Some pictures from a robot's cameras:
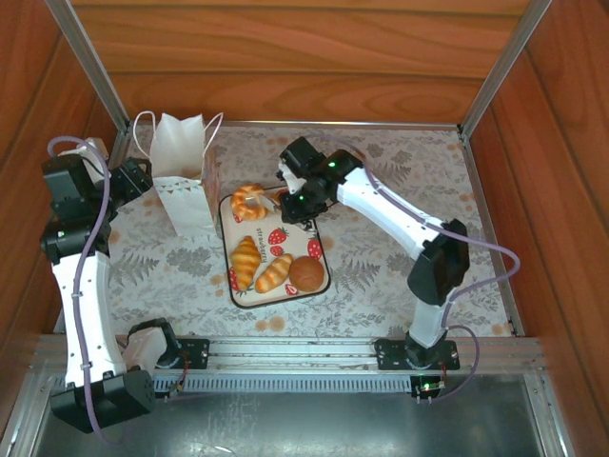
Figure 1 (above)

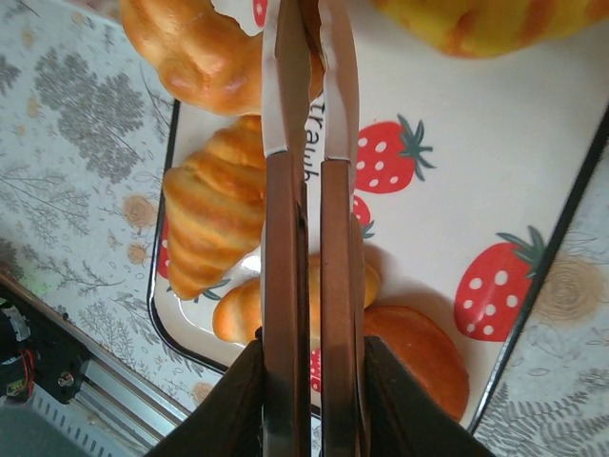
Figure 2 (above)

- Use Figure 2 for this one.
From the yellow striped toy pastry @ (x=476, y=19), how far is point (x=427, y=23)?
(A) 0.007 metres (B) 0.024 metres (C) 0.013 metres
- (B) 0.024 metres
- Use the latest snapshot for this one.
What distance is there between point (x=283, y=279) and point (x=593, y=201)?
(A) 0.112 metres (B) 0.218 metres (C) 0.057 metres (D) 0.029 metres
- (B) 0.218 metres
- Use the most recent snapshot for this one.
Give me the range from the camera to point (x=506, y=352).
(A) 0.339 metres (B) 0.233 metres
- (B) 0.233 metres
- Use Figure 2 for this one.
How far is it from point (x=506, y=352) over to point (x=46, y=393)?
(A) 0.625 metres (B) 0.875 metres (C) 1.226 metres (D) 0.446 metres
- (D) 0.446 metres
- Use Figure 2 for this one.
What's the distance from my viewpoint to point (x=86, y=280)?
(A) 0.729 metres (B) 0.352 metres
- (B) 0.352 metres
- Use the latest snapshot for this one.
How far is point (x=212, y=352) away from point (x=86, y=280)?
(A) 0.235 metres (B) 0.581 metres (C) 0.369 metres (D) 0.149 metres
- (D) 0.149 metres
